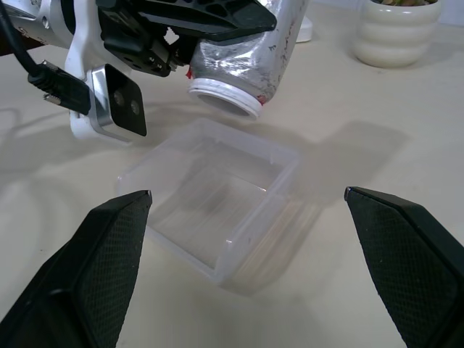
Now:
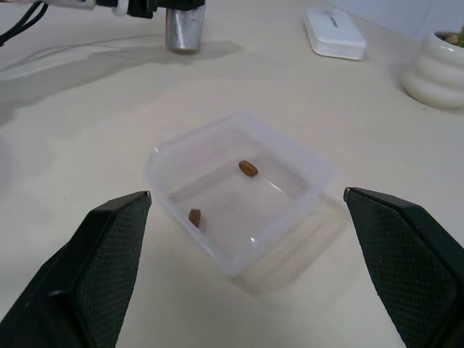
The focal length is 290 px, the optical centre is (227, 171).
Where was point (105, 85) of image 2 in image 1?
[61, 124]
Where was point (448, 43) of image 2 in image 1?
[385, 5]
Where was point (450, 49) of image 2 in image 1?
[388, 10]
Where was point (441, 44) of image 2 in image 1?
[378, 8]
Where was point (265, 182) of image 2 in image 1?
[236, 180]
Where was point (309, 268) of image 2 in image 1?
[296, 255]
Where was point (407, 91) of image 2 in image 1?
[360, 59]
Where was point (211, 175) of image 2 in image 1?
[182, 187]
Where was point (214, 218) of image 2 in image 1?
[193, 229]
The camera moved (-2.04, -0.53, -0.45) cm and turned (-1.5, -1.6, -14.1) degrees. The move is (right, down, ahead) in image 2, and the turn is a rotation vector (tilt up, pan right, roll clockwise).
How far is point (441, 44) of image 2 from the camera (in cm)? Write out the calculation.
In image 1: (378, 8)
Lens distortion: small
Corrected for the turn = (378, 8) rotated by (1.5, 1.6, 14.1) degrees = (428, 39)
Disparity in x = 428 - 441 = -13 px
Pixels from centre = 428 - 227 = 201 px
Depth = (focal length * move right - pixels from centre * move ahead) / disparity = (290 * (-2.04) - 201 * (-0.45)) / (-13) = (-591.6 - (-90.45)) / (-13) = -501.15 / (-13) = 38.5 cm
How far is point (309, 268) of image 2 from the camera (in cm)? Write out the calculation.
In image 1: (296, 255)
Lens distortion: small
Corrected for the turn = (296, 255) rotated by (1.5, 1.6, 14.1) degrees = (282, 263)
Disparity in x = 282 - 309 = -27 px
Pixels from centre = 282 - 227 = 55 px
Depth = (focal length * move right - pixels from centre * move ahead) / disparity = (290 * (-2.04) - 55 * (-0.45)) / (-27) = (-591.6 - (-24.75)) / (-27) = -566.85 / (-27) = 21.0 cm
